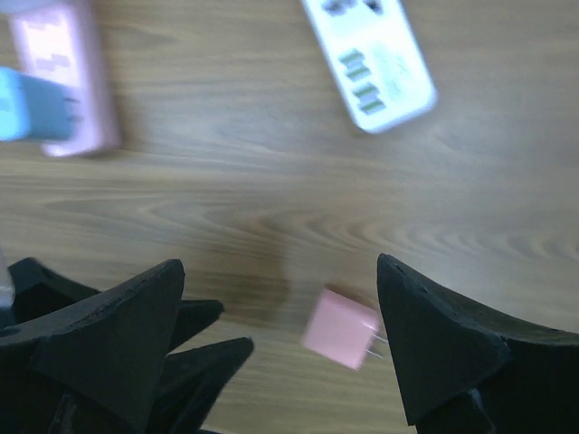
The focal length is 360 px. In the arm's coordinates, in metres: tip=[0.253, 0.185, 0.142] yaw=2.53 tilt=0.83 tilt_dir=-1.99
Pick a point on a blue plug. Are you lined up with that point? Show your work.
Blue plug: pixel (32, 104)
Going straight down, the gripper lands at: (318, 236)
Error right in the image ≈ -0.169 m
Error up in the image ≈ 0.089 m
Image right, in the arm's axes = (cos(yaw), sin(yaw)) = (cos(2.53), sin(2.53)) = (-0.819, 0.574)
Image up, in the arm's axes = (-sin(yaw), cos(yaw)) = (-0.574, -0.819)
Move = error right × image right + error up × image up = -0.169 × (-0.819, 0.574) + 0.089 × (-0.574, -0.819) = (0.087, -0.170) m
Goal = tip + move = (0.253, 0.185) + (0.087, -0.170) = (0.340, 0.015) m
Distance to move = √(0.087² + (-0.170)²) = 0.191 m
Lined up (within 0.02 m)? 0.191 ≥ 0.02, so no
